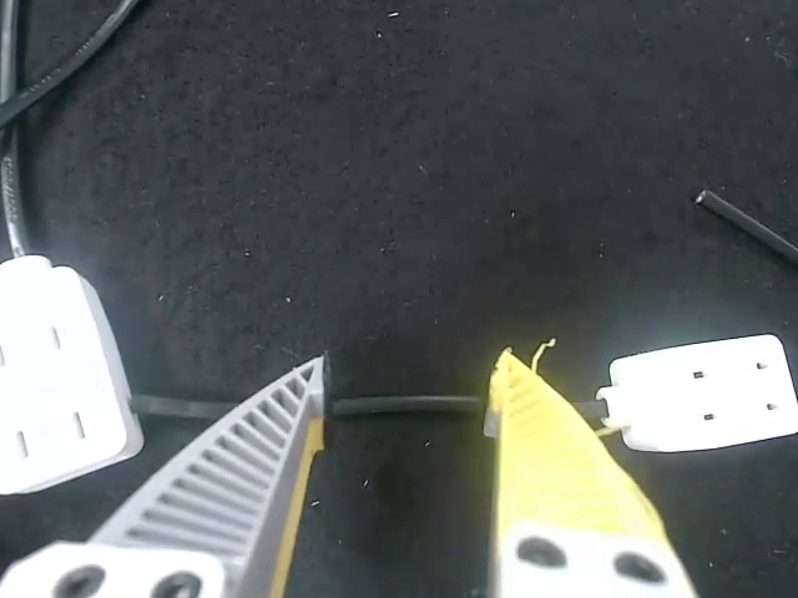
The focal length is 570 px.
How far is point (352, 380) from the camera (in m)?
0.170
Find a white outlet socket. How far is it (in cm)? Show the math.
Pixel: (705, 394)
Edge pixels: (689, 344), (704, 449)
Span in pixels = √((704 − 689)² + (449 − 344)²) = 106 px
True span ≈ 3.0 cm
Distance from the camera = focal length × true span / span in pixels = 570 × 3.0 / 106 = 16.1 cm
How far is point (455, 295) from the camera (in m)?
0.183
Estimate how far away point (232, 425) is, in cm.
10.8
